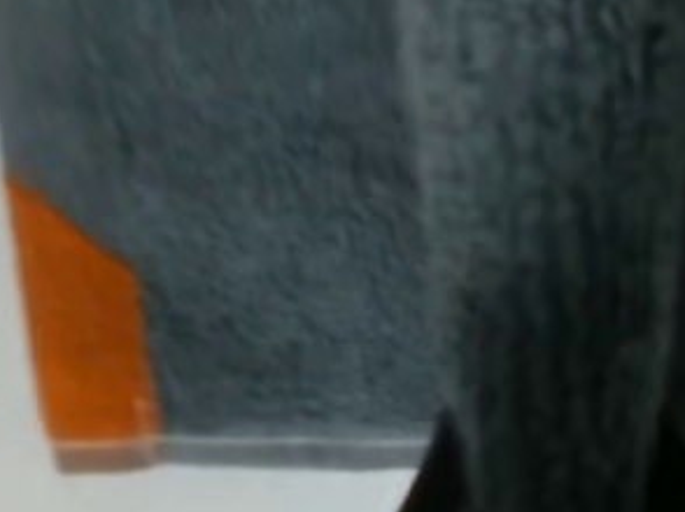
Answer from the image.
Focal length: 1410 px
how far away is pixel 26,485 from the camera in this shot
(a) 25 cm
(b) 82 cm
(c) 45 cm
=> a
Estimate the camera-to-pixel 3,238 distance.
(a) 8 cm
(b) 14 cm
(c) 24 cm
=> c
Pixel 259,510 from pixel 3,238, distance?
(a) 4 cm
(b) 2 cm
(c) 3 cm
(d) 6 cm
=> d
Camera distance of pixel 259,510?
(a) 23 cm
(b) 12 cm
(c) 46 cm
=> a
